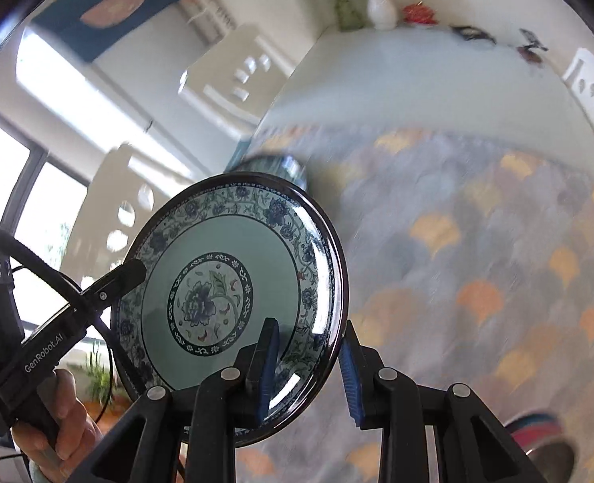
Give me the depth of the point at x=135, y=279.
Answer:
14.4 centimeters
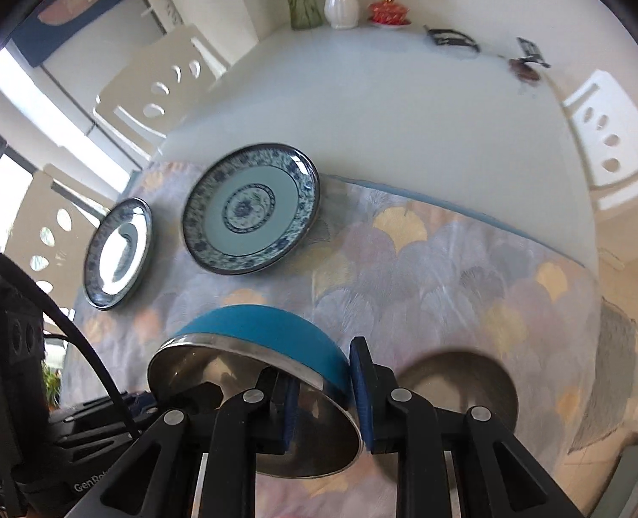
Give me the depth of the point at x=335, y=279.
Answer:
25.7 centimeters
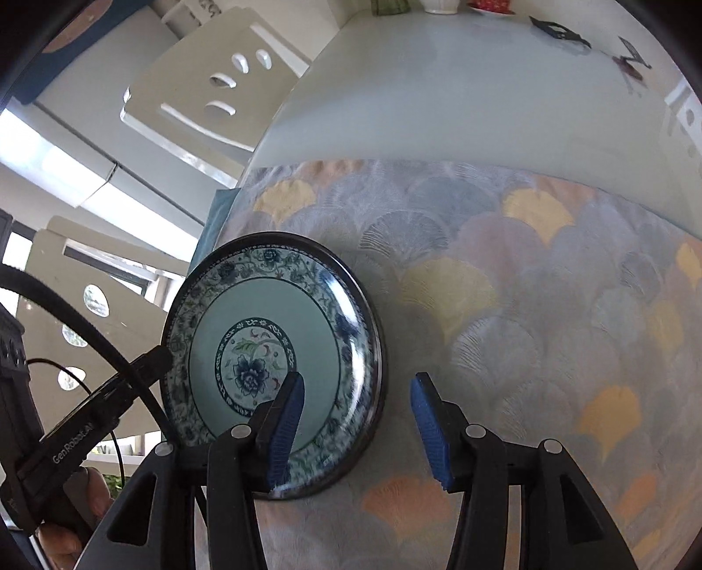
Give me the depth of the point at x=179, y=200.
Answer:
68.0 centimeters
